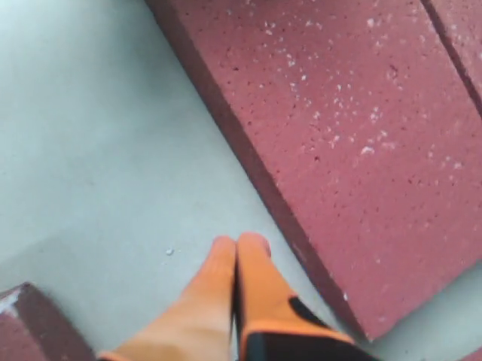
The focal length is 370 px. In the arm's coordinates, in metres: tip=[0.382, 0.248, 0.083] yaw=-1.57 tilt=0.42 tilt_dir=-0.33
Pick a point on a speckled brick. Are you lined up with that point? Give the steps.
Speckled brick: at (343, 110)
Spot straight below the gripper: (212, 226)
Error right in the image ≈ 0.061 m
Error up in the image ≈ 0.062 m
Image right, in the arm's axes = (cos(yaw), sin(yaw)) = (cos(-1.57), sin(-1.57)) = (0.001, -1.000)
Image up, in the arm's axes = (-sin(yaw), cos(yaw)) = (1.000, 0.001)
Move = error right × image right + error up × image up = 0.061 × (0.001, -1.000) + 0.062 × (1.000, 0.001) = (0.062, -0.061) m
Target = tip + move = (0.382, 0.248) + (0.062, -0.061) = (0.444, 0.187) m
Length of the move = √(0.062² + (-0.061)²) = 0.087 m
Lined up (within 0.02 m)? 0.087 ≥ 0.02, so no
